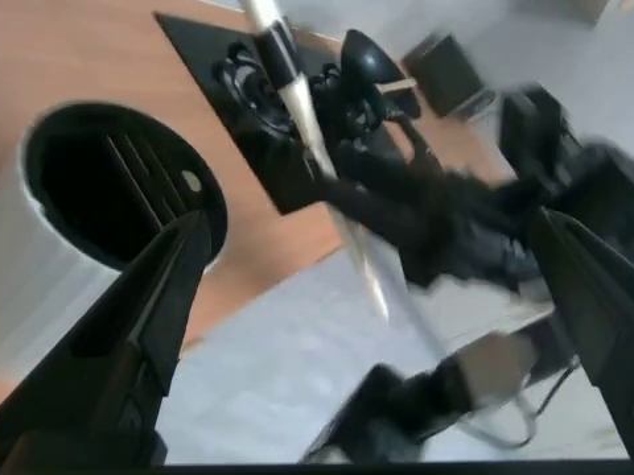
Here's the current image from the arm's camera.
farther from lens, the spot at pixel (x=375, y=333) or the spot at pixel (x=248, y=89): the spot at pixel (x=375, y=333)
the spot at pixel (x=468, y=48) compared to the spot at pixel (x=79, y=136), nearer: the spot at pixel (x=79, y=136)
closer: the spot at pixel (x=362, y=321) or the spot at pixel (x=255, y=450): the spot at pixel (x=255, y=450)
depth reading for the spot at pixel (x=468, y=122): 6.8 feet
